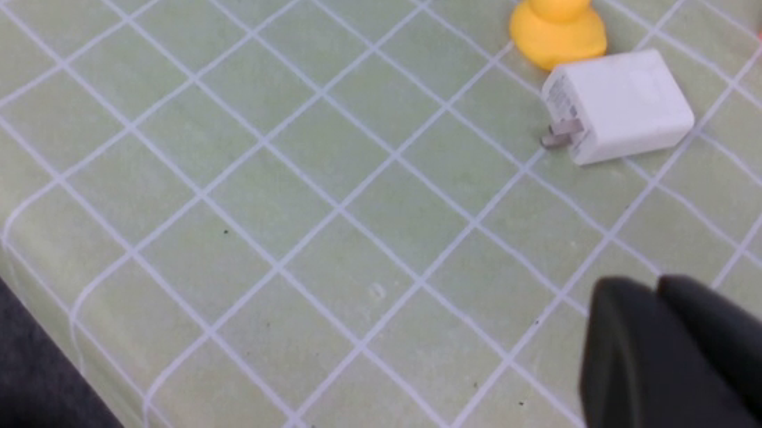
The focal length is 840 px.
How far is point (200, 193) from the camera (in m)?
0.389
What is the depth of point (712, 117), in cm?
44.0
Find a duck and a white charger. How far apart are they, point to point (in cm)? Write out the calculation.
Duck: pixel (556, 17), depth ~ 42.6 cm
White charger: pixel (616, 110), depth ~ 39.8 cm
Offset across the image ~ 5.1 cm
Depth offset = 42.6 - 39.8 = 2.8 cm
Total distance = sqrt(offset across the image**2 + depth offset**2) = sqrt(5.1**2 + 2.8**2) = 5.8 cm
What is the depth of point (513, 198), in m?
0.402
